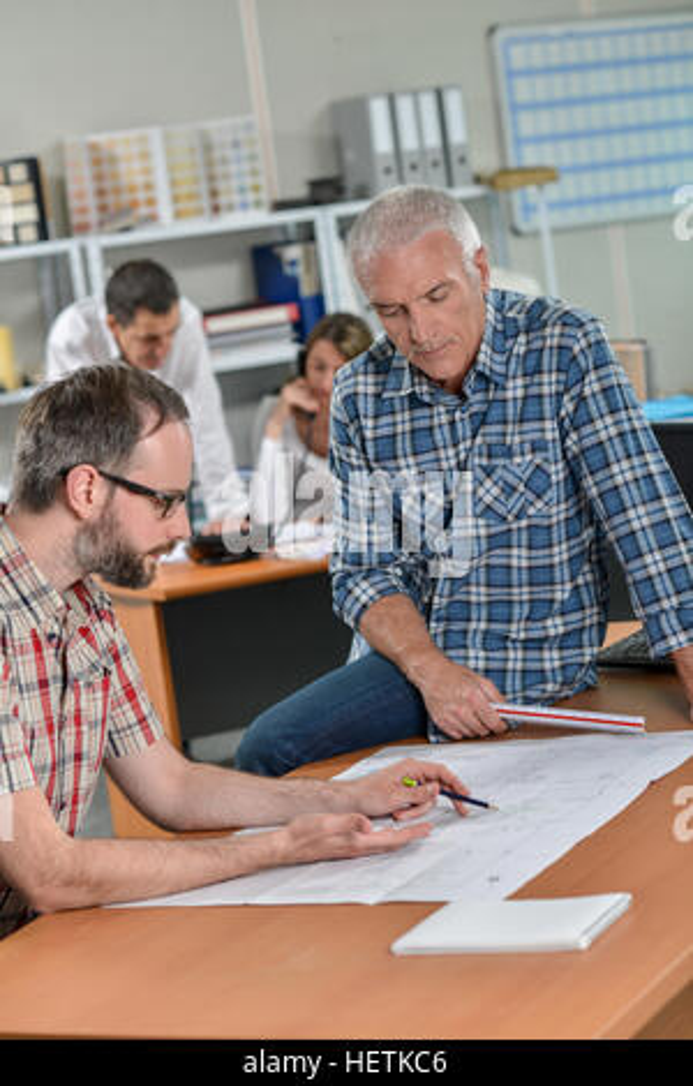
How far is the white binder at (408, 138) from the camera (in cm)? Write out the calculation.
Edge pixels: (402, 92), (413, 184)
True span ≈ 36.5 cm
Apparent span = √((413 - 402)² + (184 - 92)²) = 93 px
Focal length ≈ 1510 px
Distance = focal length · true span / apparent span = 1510 · 36.5 / 93 = 592.6 cm
